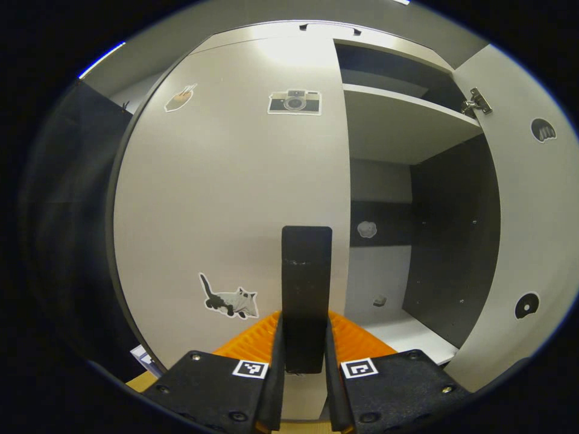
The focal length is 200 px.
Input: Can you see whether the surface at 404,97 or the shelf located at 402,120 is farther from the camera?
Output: the shelf located at 402,120
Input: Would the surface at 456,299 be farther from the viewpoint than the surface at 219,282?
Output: yes
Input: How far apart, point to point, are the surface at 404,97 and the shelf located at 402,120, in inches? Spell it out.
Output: two inches
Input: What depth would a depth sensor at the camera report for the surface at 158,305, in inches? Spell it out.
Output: six inches
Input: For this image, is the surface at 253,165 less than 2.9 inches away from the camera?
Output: no
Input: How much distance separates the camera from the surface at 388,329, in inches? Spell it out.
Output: thirteen inches
